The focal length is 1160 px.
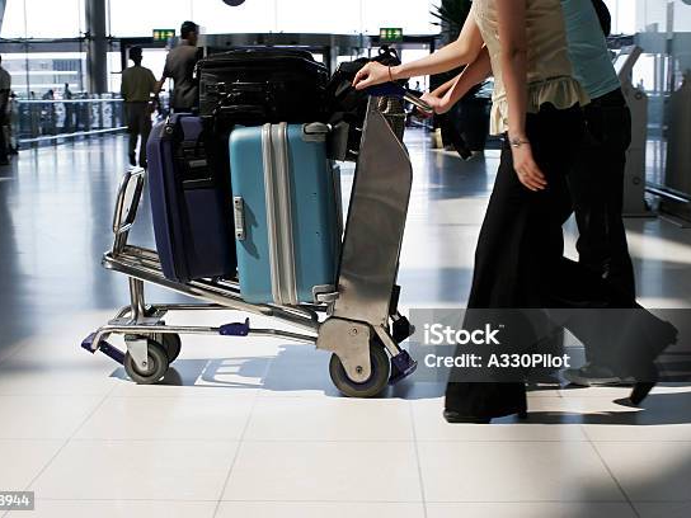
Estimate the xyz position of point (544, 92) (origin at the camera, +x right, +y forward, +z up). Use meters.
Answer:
(0.51, 2.97, 0.43)

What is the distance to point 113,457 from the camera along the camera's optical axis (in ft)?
9.34

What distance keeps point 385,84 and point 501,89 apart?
338 mm

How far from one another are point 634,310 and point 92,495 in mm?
1596

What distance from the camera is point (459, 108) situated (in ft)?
52.1

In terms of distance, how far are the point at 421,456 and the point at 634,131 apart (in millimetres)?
5642

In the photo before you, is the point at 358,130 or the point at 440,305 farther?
the point at 440,305

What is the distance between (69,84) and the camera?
981 inches

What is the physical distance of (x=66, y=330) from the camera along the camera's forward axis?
4346 millimetres

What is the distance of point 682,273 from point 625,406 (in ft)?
7.78

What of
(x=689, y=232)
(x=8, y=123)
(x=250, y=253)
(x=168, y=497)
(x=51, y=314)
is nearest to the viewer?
(x=168, y=497)

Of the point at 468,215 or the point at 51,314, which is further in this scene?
the point at 468,215

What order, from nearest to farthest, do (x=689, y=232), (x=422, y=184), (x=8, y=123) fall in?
(x=689, y=232)
(x=422, y=184)
(x=8, y=123)

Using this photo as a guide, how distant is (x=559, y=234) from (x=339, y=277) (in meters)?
0.63

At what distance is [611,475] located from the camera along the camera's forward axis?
8.87 feet

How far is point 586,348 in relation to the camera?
140 inches

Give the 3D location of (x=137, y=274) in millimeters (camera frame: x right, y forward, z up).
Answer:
(-630, 3526, -48)

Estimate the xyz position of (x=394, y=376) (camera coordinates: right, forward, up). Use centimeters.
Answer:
(15, 346, -35)

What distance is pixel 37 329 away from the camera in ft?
14.3

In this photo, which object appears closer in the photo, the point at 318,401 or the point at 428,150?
the point at 318,401

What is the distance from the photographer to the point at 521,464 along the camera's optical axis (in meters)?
2.78

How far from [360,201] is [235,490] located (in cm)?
99

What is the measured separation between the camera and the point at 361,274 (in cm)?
331
